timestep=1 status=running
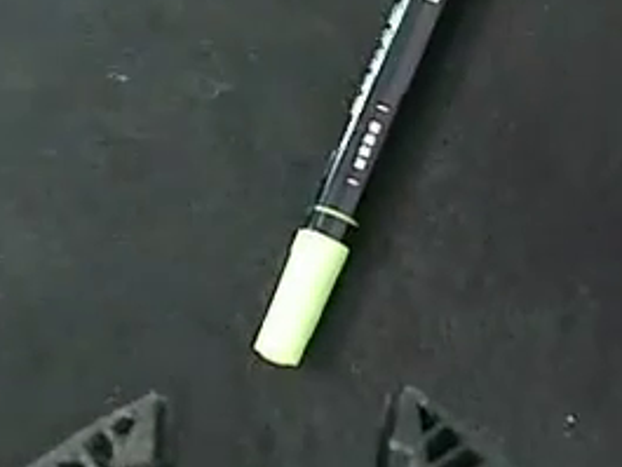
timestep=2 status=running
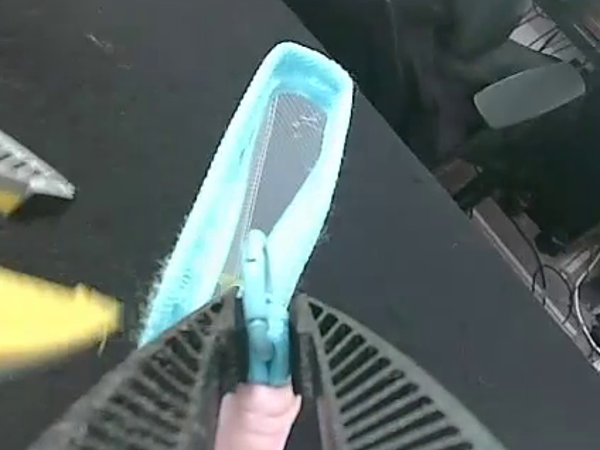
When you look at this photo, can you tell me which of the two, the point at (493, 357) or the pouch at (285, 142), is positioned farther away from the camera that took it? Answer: Farther: the point at (493, 357)
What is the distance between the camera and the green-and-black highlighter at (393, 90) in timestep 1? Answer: The depth is 8.3 in.
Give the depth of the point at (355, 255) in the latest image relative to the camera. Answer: Estimated at 17.1 in.
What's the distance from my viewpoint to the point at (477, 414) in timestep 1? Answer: The camera is 7.8 in from the point at (477, 414) in timestep 1.
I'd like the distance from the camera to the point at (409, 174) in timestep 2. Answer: I'd say 19.5 in.
